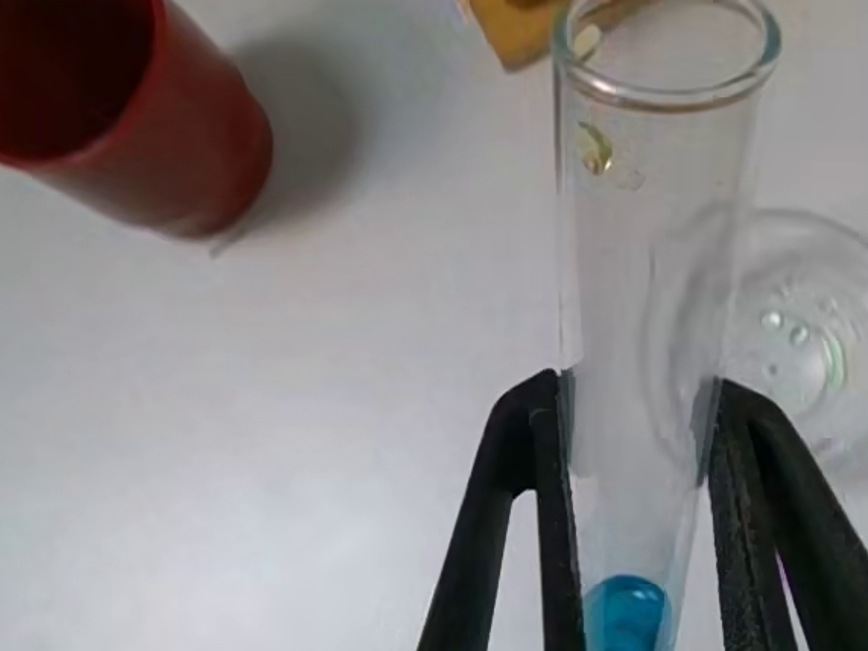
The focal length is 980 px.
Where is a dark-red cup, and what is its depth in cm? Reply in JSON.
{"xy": [98, 95], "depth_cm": 38.4}
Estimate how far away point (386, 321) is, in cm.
38.4
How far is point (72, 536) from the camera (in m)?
0.396
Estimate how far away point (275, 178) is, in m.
0.403
